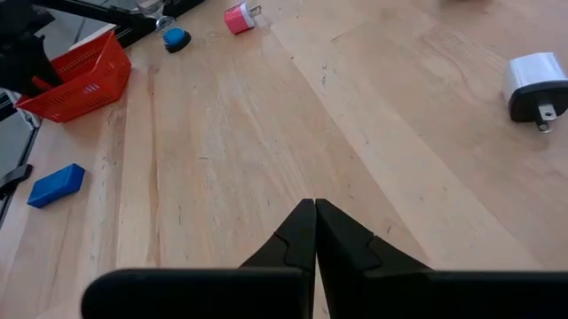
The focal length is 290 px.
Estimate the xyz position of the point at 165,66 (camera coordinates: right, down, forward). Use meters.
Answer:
(-0.186, -0.150, 0.447)

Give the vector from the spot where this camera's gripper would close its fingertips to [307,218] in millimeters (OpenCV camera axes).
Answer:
(-4, -2, -23)

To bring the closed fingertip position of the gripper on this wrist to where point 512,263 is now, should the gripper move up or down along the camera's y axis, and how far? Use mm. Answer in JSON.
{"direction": "down", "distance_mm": 38}

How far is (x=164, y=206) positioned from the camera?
0.278 meters

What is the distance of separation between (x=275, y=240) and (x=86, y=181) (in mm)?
370

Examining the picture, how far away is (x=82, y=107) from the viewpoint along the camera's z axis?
0.442m

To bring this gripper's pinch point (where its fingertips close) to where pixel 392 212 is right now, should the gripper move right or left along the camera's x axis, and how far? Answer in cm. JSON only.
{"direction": "right", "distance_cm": 6.3}

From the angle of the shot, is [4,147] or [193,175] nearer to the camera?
[193,175]

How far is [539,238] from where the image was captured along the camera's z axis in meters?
0.159

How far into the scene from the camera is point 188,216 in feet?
0.853

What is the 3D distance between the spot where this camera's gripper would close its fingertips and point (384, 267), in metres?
0.052

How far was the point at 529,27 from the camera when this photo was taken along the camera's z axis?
0.239 metres

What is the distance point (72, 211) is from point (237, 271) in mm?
379

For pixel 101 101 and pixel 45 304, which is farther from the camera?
pixel 101 101

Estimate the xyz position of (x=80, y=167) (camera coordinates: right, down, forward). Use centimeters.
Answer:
(-25.7, 0.7, 35.9)

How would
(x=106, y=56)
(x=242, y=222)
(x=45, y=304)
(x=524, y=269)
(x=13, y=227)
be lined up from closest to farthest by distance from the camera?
(x=524, y=269), (x=242, y=222), (x=45, y=304), (x=13, y=227), (x=106, y=56)

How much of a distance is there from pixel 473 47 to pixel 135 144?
0.375 metres

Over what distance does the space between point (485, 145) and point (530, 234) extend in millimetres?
64

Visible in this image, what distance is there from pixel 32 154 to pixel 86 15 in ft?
0.832

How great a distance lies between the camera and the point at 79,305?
250 millimetres

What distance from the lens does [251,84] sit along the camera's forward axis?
0.336 metres

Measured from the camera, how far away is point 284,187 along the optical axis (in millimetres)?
240

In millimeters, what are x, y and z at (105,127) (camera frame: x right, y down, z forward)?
(-257, -50, 410)

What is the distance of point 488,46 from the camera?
0.243 metres

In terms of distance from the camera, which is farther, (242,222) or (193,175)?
(193,175)

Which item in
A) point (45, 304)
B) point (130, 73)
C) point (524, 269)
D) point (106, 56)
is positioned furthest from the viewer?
point (130, 73)

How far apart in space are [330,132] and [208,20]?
0.355 m
